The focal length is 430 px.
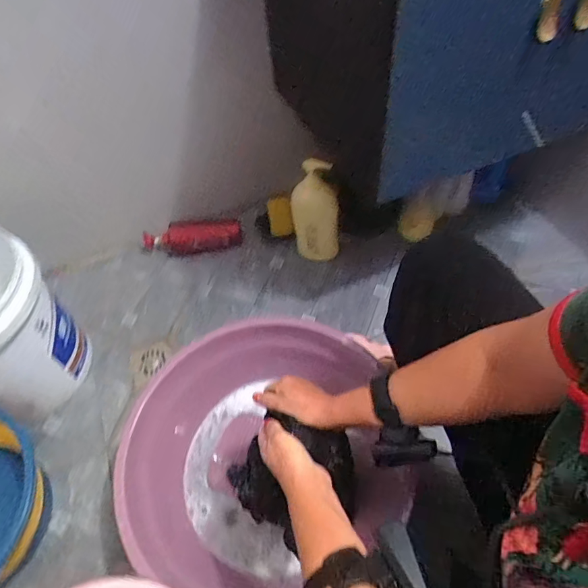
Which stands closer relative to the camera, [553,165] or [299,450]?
[299,450]

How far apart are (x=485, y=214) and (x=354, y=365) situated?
0.56m

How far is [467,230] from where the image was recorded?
1.15 meters

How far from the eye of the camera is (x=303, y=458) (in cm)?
47.8

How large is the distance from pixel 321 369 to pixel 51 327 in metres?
0.55

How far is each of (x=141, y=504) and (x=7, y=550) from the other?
12.44 inches

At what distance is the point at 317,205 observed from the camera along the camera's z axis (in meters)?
1.00

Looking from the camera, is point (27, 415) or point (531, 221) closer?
point (27, 415)

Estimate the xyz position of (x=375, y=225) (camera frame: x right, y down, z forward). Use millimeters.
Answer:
(228, -192, 1195)

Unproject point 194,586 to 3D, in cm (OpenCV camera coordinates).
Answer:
(-14.6, 42.9, 62.6)

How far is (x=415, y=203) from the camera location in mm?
1074

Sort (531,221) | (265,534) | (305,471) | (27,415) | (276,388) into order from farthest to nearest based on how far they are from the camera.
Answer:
(531,221) > (27,415) > (265,534) > (276,388) > (305,471)

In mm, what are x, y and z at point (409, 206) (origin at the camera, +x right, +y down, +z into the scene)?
(294, -224, 1084)

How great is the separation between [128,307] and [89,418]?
304mm

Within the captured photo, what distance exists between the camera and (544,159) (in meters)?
0.96

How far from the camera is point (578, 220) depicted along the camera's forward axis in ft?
3.58

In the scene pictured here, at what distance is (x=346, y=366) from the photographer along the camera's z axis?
0.87 metres

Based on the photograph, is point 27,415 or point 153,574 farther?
point 27,415

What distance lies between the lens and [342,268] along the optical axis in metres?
1.10

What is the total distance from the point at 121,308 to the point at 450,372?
913 millimetres

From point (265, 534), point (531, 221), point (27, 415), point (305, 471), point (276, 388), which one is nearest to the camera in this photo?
point (305, 471)

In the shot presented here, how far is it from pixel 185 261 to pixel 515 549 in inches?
39.20

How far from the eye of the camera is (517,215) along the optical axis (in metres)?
1.09
